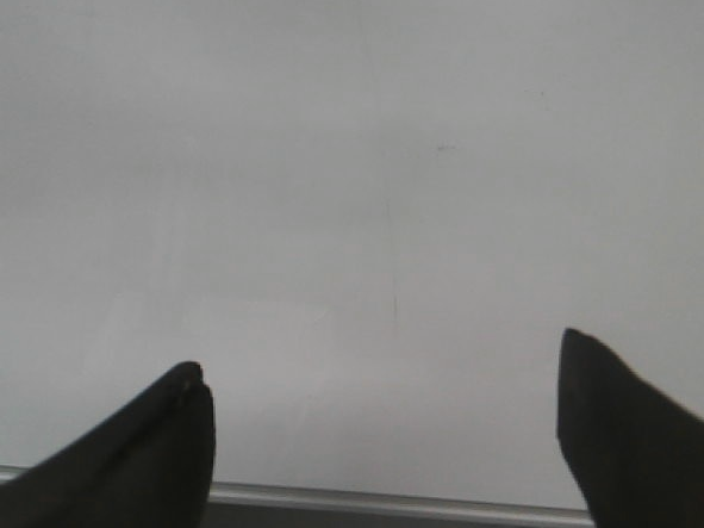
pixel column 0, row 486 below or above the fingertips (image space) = Below
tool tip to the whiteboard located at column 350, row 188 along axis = 20.3 centimetres
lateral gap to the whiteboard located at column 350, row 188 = Left: 1.9 centimetres
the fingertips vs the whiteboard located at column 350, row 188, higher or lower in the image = Lower
